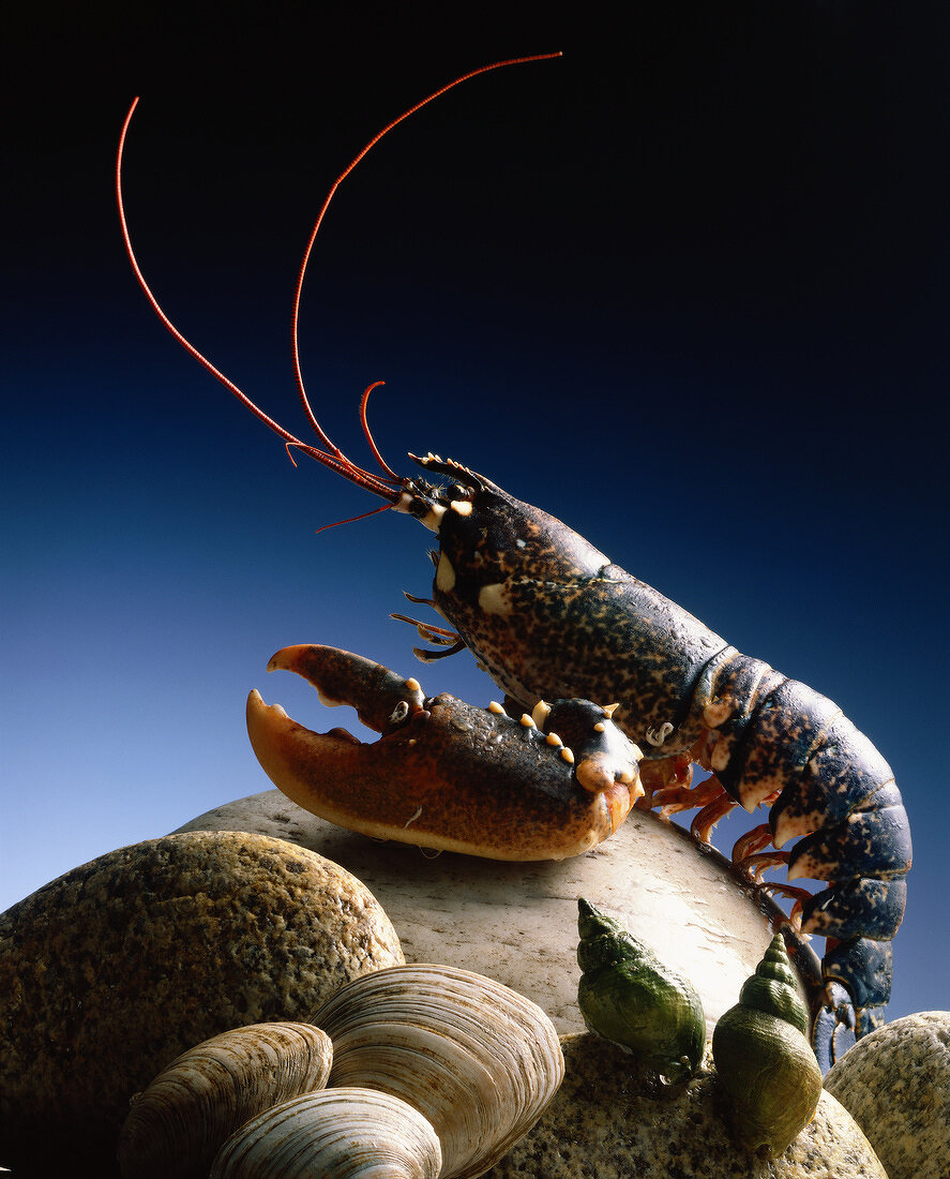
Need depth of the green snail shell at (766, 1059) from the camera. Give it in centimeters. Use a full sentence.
Seen from the camera, the green snail shell at (766, 1059) lies at a depth of 35.2 centimeters.
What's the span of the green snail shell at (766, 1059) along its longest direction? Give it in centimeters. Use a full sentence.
Taking its longest dimension, the green snail shell at (766, 1059) measures about 6.8 centimeters.
